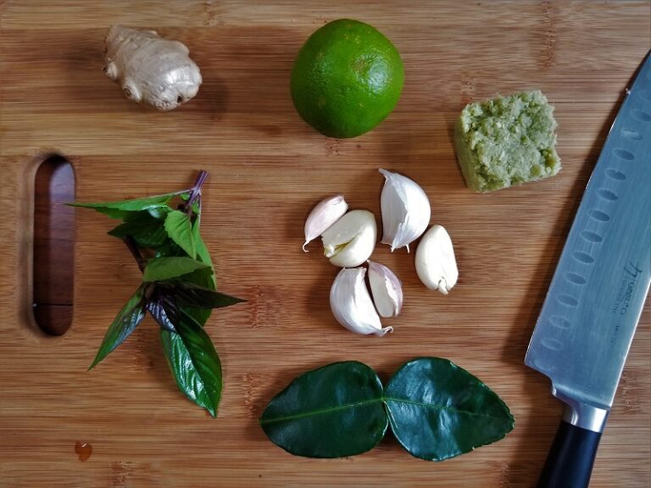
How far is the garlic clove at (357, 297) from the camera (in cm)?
24.2
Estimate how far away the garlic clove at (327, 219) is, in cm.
24.7
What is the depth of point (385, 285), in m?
0.238
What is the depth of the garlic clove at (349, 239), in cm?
24.4
